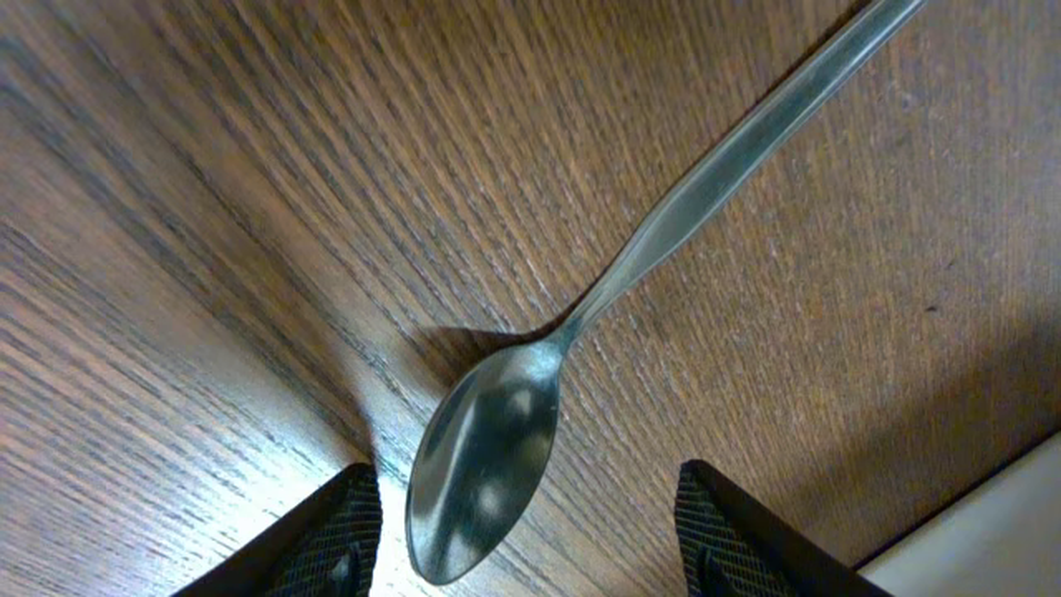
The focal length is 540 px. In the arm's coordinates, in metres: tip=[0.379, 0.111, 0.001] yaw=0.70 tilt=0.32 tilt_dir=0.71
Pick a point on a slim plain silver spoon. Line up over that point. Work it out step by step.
Slim plain silver spoon: at (491, 428)
Spot straight below the gripper: (520, 474)
Error right in the picture ≈ -0.005 m
Error up in the picture ≈ 0.012 m
Picture right, in the arm's axes = (cos(yaw), sin(yaw)) = (cos(0.70), sin(0.70)) = (0.765, 0.644)
Picture up, in the arm's axes = (-sin(yaw), cos(yaw)) = (-0.644, 0.765)
Move = error right × picture right + error up × picture up = -0.005 × (0.765, 0.644) + 0.012 × (-0.644, 0.765) = (-0.012, 0.006) m
New position = tip + move = (0.379, 0.111) + (-0.012, 0.006) = (0.367, 0.117) m
Distance to move = √((-0.012)² + 0.006²) = 0.013 m
Lined up before the move (within 0.02 m)? 0.013 < 0.02, so yes
